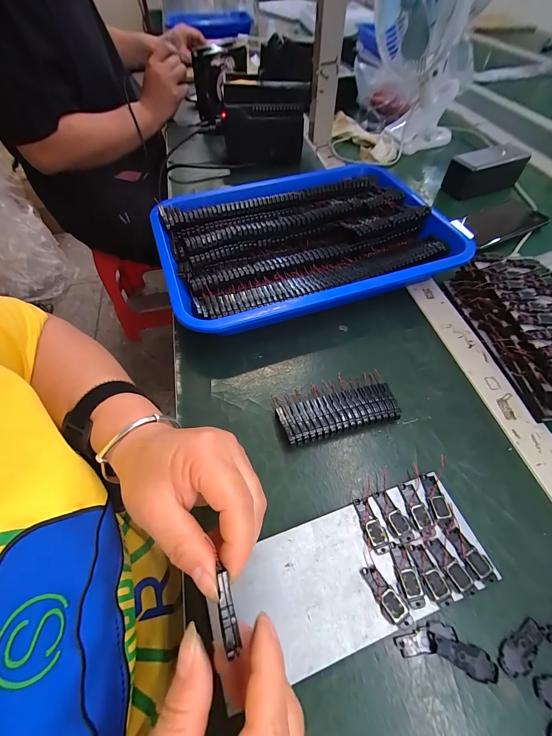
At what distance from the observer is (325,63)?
55.7 centimetres

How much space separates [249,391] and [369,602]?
7.42 inches

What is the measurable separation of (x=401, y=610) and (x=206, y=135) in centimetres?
81.9

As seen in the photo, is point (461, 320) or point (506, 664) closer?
point (506, 664)

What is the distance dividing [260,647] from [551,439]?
0.975 ft

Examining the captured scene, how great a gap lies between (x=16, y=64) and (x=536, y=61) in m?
1.40

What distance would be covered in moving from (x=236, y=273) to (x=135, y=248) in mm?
769

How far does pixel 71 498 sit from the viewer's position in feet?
0.62

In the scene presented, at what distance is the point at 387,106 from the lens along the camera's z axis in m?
0.67

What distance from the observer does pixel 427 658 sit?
0.19 meters

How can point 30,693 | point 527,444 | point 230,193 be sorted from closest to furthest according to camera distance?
point 30,693, point 527,444, point 230,193

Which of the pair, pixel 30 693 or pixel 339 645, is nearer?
pixel 30 693

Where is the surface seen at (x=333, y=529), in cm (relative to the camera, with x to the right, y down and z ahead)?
(4.4, 12.4, 22.8)

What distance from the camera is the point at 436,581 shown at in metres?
0.20

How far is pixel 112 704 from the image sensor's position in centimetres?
17.4

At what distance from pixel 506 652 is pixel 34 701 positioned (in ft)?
0.90

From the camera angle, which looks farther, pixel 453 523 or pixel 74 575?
pixel 453 523

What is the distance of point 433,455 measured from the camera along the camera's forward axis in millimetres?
264

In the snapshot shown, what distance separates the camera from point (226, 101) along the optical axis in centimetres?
53.2

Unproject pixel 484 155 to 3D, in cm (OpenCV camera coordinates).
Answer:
(34.0, -34.6, 50.5)

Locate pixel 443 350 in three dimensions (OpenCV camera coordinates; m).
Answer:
(0.184, -0.018, 0.334)

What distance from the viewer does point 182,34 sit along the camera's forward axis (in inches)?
44.31

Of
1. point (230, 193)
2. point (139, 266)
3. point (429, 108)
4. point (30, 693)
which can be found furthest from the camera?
point (139, 266)
